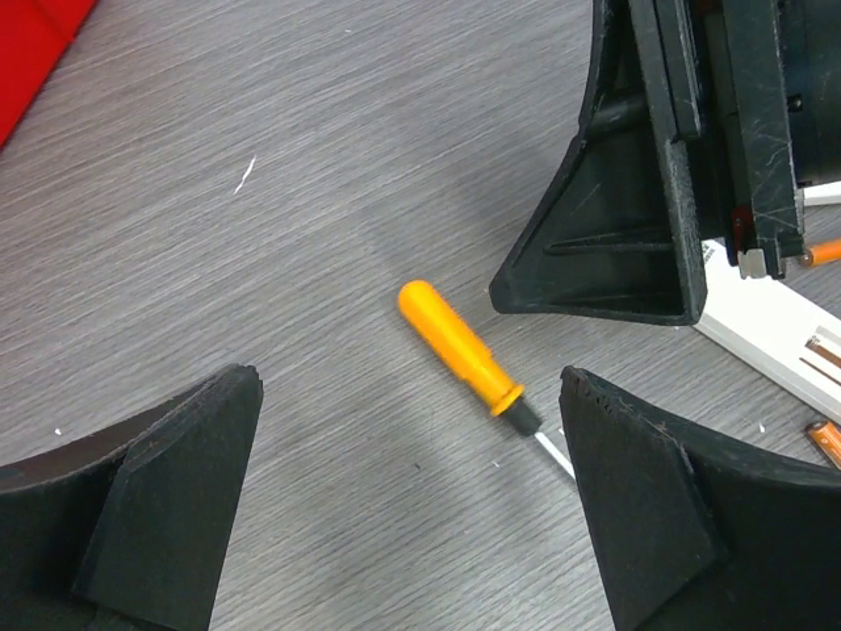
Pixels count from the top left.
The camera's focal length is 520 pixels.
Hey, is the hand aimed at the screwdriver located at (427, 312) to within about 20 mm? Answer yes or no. No
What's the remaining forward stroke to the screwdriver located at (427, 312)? 2.9 in along the approach axis.
